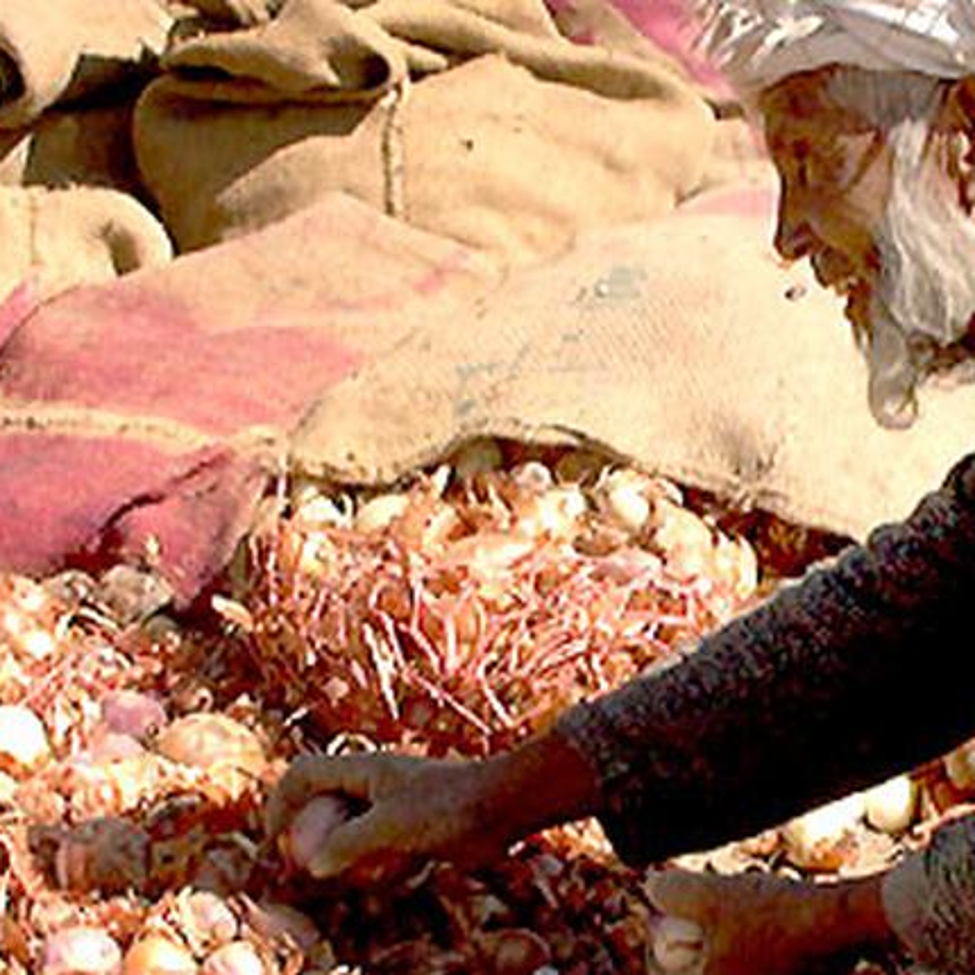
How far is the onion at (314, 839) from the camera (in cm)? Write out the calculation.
Edges: (338, 797), (298, 868)
Physical size ≈ 9.0 cm
Apparent size = sqrt((338 - 298)^2 + (868 - 797)^2) = 81 px
Focal length ≈ 2550 px
Distance = focal length * physical size / apparent size = 2550 * 9.0 / 81 = 283.3 cm
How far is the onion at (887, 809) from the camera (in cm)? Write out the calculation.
Edges: (895, 777), (895, 836)
Physical size ≈ 7.3 cm
Apparent size = 836 - 777 = 59 px
Distance = focal length * physical size / apparent size = 2550 * 7.3 / 59 = 315.5 cm
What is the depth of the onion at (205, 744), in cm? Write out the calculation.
Edges: (156, 738), (268, 751)
Physical size ≈ 14.0 cm
Apparent size = sqrt((268 - 156)^2 + (751 - 738)^2) = 113 px
Distance = focal length * physical size / apparent size = 2550 * 14.0 / 113 = 315.9 cm
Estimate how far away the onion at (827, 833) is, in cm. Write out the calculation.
Edges: (779, 832), (860, 832)
Physical size ≈ 9.9 cm
Apparent size = 860 - 779 = 81 px
Distance = focal length * physical size / apparent size = 2550 * 9.9 / 81 = 311.7 cm
